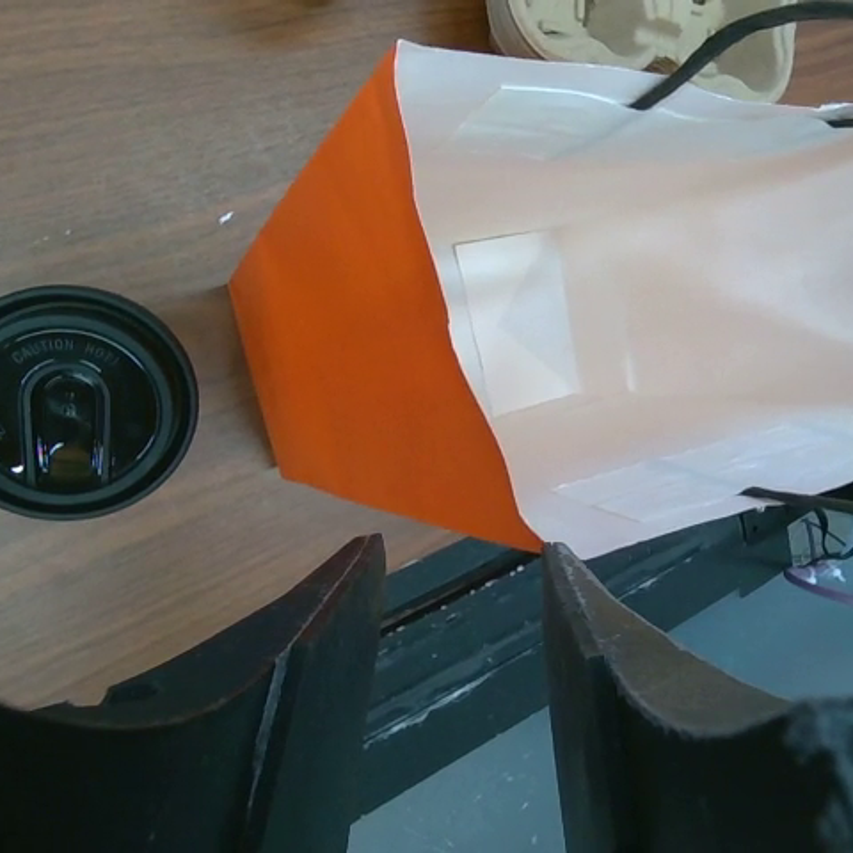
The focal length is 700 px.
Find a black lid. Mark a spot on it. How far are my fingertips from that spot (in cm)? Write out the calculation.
Where the fingertips would meet: pixel (460, 547), depth: about 14.8 cm
Black lid: pixel (63, 398), depth: about 25.0 cm
Ahead = object depth - fingertip depth = 25.0 - 14.8 = 10.2 cm
Right of the fingertips: about -15.0 cm
Down from the fingertips: about -3.7 cm
Total distance = sqrt(ahead^2 + right^2 + down^2) = sqrt(10.2^2 + (-15.0)^2 + (-3.7)^2) = 18.5 cm
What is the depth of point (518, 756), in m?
0.500
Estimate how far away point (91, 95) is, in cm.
32.7
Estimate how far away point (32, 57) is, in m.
0.315
